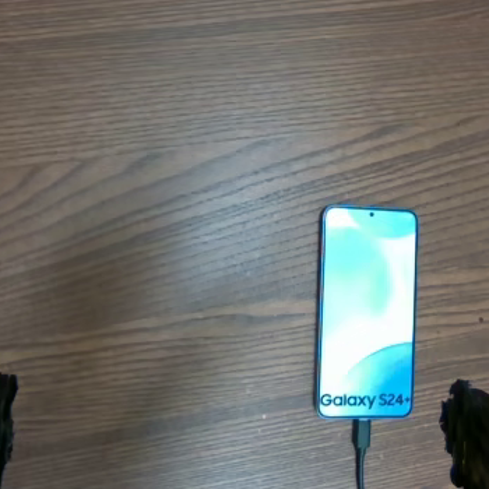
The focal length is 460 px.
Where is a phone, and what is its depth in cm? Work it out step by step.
Location: (368, 234)
Edges: (363, 418), (370, 208)
Size in the image = sqrt((370 - 363)**2 + (418 - 208)**2) = 210 px
Real size ~ 15.7 cm
Distance from the camera = focal length * real size / size in the image = 460 * 15.7 / 210 = 34.4 cm
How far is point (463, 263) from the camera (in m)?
0.360
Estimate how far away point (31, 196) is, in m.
0.316
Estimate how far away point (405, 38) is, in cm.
35.9
